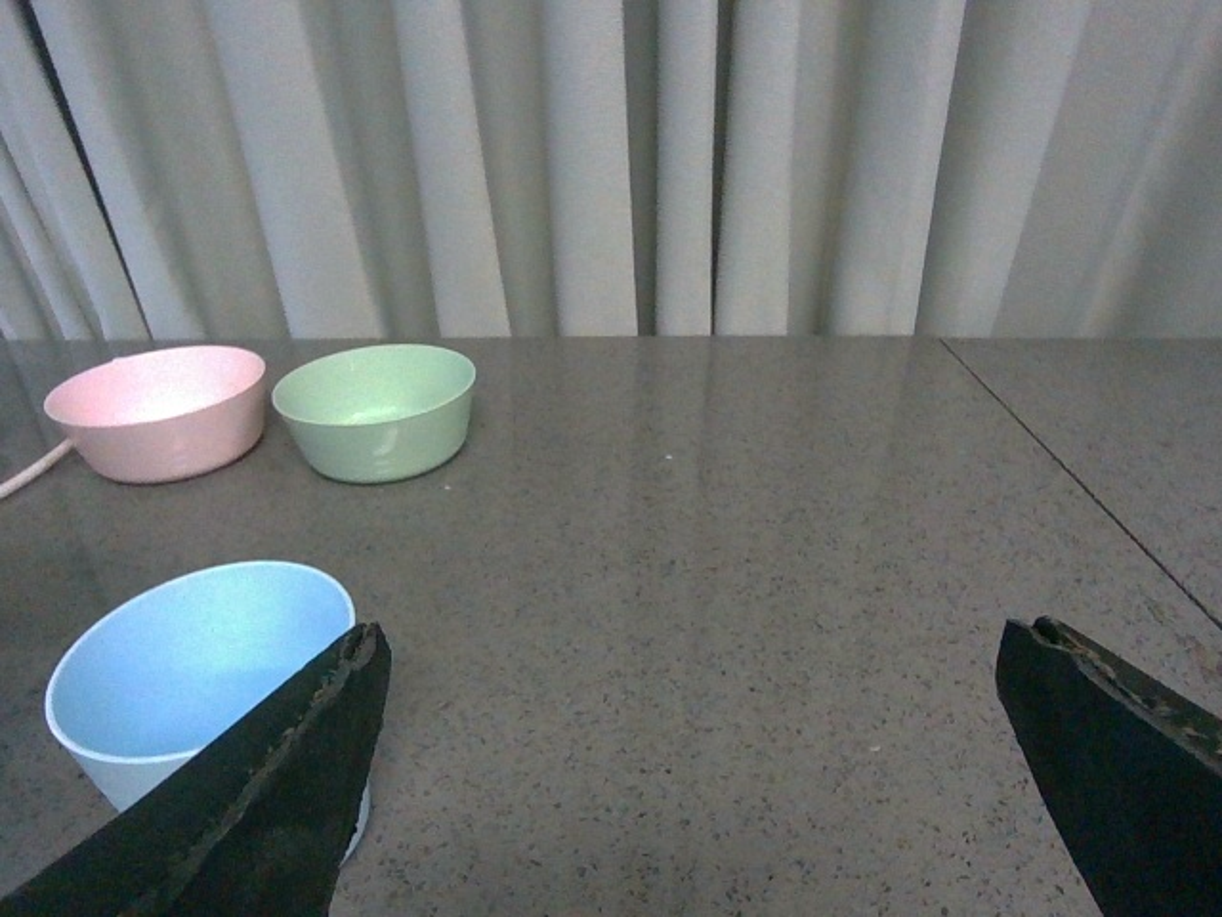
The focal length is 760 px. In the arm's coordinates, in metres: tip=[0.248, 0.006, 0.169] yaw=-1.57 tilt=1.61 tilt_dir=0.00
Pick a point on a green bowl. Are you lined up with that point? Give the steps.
Green bowl: at (388, 428)
Where the gripper would land, going straight down: below the picture
Error right in the picture ≈ -0.133 m
Error up in the picture ≈ 0.296 m
Picture right, in the arm's axes = (cos(yaw), sin(yaw)) = (cos(-1.57), sin(-1.57)) = (0.001, -1.000)
Picture up, in the arm's axes = (-sin(yaw), cos(yaw)) = (1.000, 0.001)
Move = error right · picture right + error up · picture up = -0.133 · (0.001, -1.000) + 0.296 · (1.000, 0.001) = (0.296, 0.133) m
New position = tip + move = (0.248, 0.006) + (0.296, 0.133) = (0.544, 0.139) m
Distance to move = √(0.296² + 0.133²) = 0.325 m
Lined up (within 0.02 m)? 0.325 ≥ 0.02, so no
